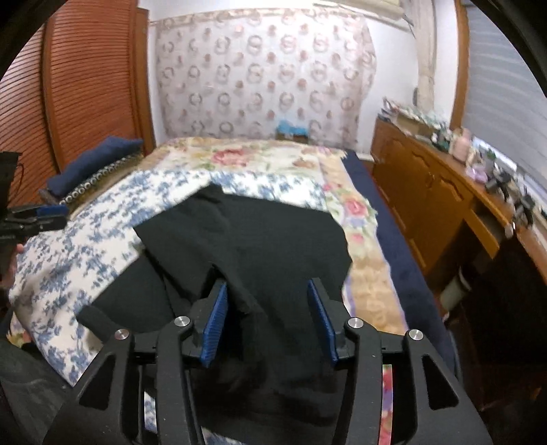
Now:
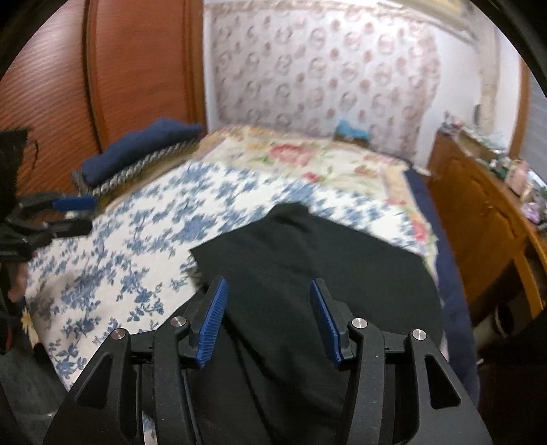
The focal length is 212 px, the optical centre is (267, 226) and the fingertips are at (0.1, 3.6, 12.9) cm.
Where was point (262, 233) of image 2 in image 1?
[186, 209]
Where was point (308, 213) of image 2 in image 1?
[222, 190]
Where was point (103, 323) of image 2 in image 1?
[73, 295]
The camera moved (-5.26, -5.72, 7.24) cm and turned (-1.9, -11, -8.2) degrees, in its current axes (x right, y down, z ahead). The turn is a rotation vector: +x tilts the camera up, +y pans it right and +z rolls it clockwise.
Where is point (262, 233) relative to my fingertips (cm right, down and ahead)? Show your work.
Same point in image 1: (186, 209)
Lens distortion: small
Without the rotation = (186, 209) rotated by (1.9, 11, 8.2) degrees = (233, 195)
Shift in y = 195 - 233 = -38 px
Pixels from centre = 195 - 226 = -31 px
Depth = (focal length × move down - pixels from centre × move ahead) / shift = (212 × (-5.72) - (-31) × 7.24) / (-38) = (-1212.64 - (-224.44)) / (-38) = -988.2 / (-38) = 26.0 cm
Right of the camera = (x - centre x) × depth / focal length = (262 - 267) × 26.0 / 212 = -0.6 cm
Down from the camera = (y - centre y) × depth / focal length = (233 - 226) × 26.0 / 212 = 0.9 cm
Offset = (right, down, depth) - fingertips = (-0.6, 0.9, 26.0) - (0.1, 3.6, 12.9) = (-0.7, -2.7, 13.1) cm
If I closed now, would that point be between the fingertips? no
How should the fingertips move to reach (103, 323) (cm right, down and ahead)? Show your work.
Same point in image 1: (73, 295)
Lens distortion: too large to triangulate
Depth ≈ 16.4 cm
Right of the camera ≈ -18.4 cm
Down from the camera ≈ 10.8 cm
Offset = (right, down, depth) - fingertips = (-18.4, 10.8, 16.4) - (0.1, 3.6, 12.9) = (-18.5, 7.2, 3.5) cm
If I closed now, would that point be between the fingertips? no
